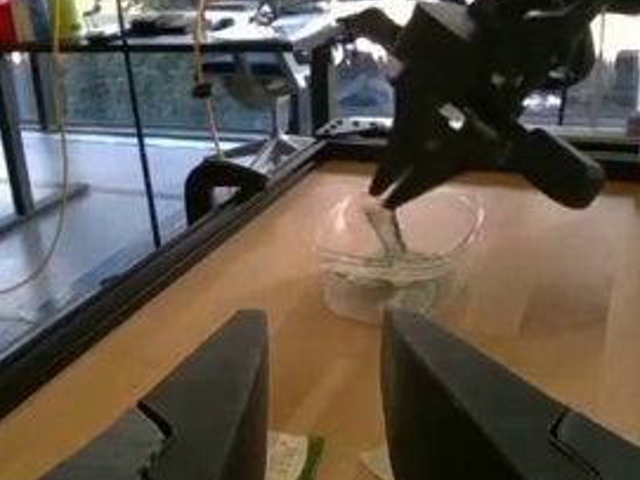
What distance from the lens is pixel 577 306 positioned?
1.687 feet

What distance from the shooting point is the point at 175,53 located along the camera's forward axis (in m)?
2.00

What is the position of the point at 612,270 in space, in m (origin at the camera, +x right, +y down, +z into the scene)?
(0.202, 0.021, 0.560)

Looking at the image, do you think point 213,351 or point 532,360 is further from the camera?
point 532,360

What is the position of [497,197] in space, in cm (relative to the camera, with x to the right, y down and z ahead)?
(15.5, -3.8, 70.3)

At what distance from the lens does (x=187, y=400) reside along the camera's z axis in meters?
0.07

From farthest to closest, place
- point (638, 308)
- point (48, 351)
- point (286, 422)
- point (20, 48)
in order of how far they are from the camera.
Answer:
point (20, 48) > point (638, 308) > point (48, 351) > point (286, 422)

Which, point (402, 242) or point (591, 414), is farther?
point (402, 242)

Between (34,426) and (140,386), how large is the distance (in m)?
0.06

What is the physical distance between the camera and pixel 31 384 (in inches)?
16.80

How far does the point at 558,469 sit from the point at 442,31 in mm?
398

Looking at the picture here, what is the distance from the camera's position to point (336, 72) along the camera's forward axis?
2.53 metres

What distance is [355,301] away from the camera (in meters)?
0.49

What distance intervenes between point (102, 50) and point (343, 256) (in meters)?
1.77

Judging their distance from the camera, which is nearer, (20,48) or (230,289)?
(230,289)

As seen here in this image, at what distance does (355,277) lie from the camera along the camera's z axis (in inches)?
18.92

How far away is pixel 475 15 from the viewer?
44.7 cm

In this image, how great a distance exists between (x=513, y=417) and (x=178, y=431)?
3.1 centimetres

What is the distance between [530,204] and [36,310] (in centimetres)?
177.6

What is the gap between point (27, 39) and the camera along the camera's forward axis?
6.924 ft

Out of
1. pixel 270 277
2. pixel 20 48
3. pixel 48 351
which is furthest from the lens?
pixel 20 48

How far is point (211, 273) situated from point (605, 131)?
19.16 inches

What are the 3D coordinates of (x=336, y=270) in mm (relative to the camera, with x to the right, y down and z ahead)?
(9, 19, 487)
